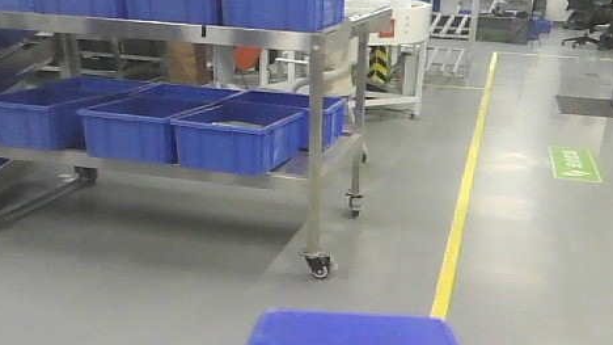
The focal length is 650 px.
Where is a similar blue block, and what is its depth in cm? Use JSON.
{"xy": [236, 138], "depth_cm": 218.4}
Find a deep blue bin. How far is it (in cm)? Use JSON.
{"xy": [38, 118], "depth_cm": 231.0}
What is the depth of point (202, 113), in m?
2.42
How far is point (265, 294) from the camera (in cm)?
226.0
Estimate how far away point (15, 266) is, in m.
2.36
